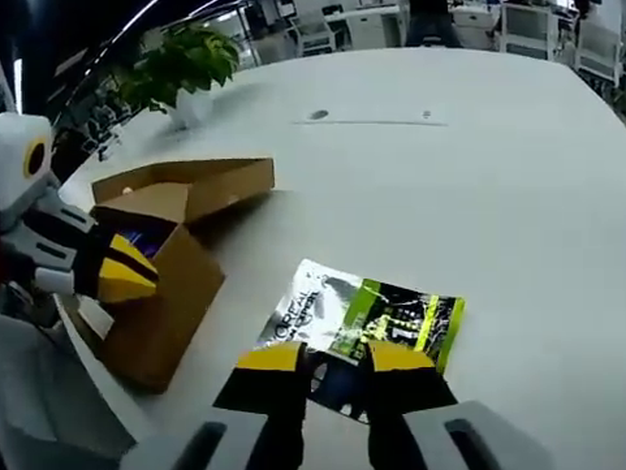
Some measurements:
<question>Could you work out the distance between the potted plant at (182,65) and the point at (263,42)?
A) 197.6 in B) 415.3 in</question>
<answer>A</answer>
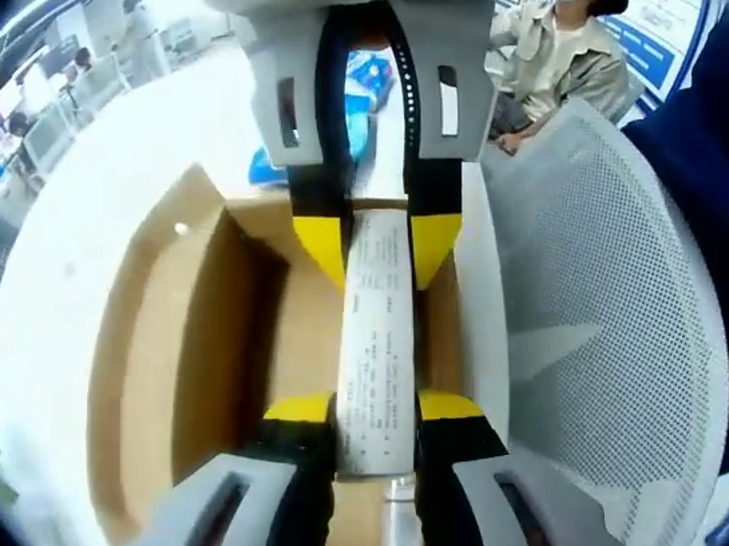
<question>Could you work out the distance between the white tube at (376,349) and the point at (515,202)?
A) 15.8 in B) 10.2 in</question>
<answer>B</answer>
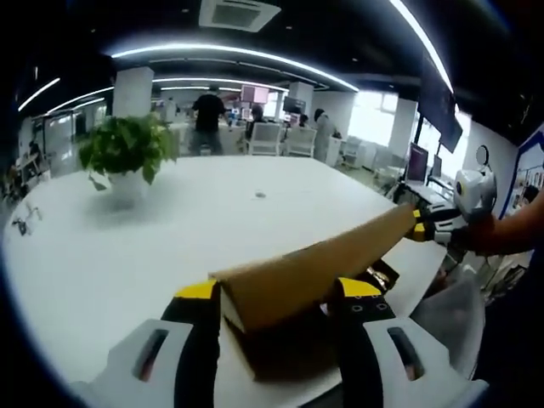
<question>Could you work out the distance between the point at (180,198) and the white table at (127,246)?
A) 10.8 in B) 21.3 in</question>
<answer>A</answer>
